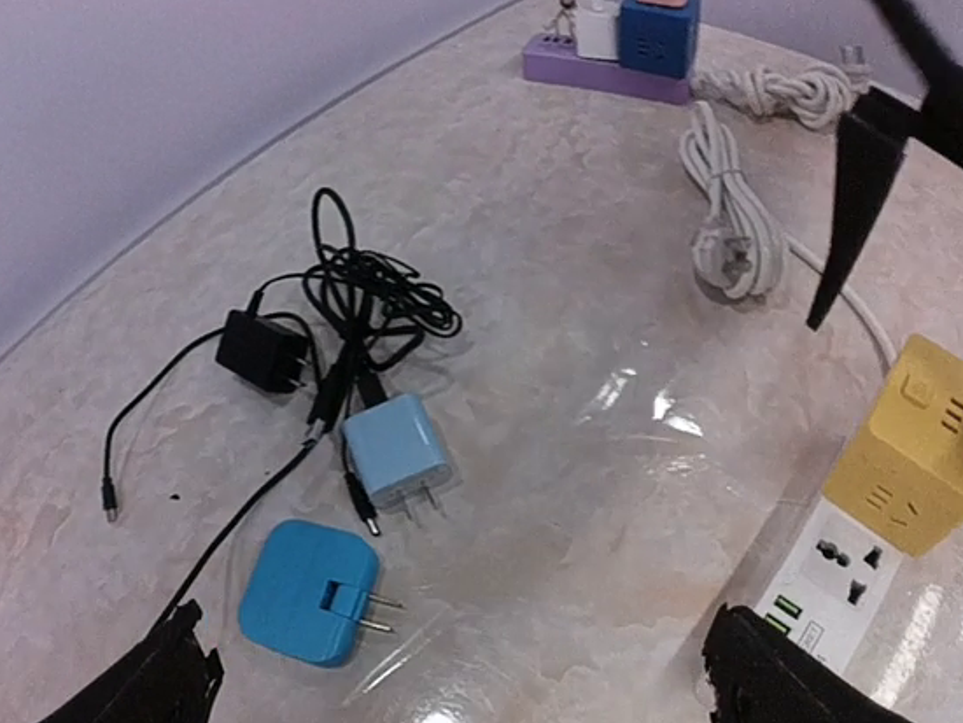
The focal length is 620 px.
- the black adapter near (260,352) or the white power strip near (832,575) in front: white power strip
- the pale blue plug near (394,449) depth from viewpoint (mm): 291
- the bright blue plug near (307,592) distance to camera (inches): 10.4
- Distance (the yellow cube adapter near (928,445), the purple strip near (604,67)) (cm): 42.7
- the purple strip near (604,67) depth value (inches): 19.5
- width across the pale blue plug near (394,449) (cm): 4.5
